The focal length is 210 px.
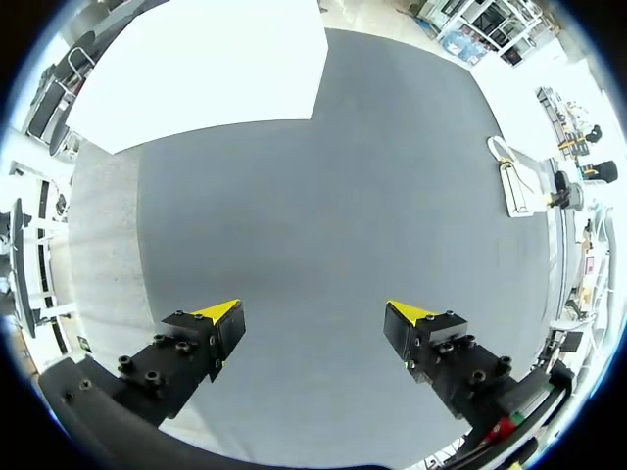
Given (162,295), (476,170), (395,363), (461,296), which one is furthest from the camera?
(476,170)

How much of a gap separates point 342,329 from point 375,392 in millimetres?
154

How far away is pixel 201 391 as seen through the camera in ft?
0.76

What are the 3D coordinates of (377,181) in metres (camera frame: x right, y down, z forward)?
(0.097, -0.078, 0.294)

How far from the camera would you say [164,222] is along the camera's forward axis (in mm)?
246

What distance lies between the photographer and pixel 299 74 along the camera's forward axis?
0.18 metres

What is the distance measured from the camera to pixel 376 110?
0.31m

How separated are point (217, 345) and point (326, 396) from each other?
0.946 feet

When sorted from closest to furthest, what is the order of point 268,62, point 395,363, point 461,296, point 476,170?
1. point 268,62
2. point 395,363
3. point 461,296
4. point 476,170

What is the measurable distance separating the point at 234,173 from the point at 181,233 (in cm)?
11.3

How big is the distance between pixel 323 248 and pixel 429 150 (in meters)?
0.27

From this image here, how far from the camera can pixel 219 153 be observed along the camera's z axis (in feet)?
0.87

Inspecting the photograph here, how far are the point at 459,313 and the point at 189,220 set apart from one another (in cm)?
48.8

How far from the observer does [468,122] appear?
1.148ft

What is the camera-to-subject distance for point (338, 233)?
0.919ft

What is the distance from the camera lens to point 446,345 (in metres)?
0.06

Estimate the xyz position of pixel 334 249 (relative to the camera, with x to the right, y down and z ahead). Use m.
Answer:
(0.029, 0.021, 0.278)

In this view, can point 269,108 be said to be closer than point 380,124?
Yes

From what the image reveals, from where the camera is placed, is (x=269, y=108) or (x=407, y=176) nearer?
(x=269, y=108)

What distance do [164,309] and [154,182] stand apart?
0.20 meters

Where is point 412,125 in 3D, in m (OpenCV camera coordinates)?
(0.185, -0.200, 0.316)

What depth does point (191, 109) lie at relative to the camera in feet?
0.66

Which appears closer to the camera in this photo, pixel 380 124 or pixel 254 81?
pixel 254 81
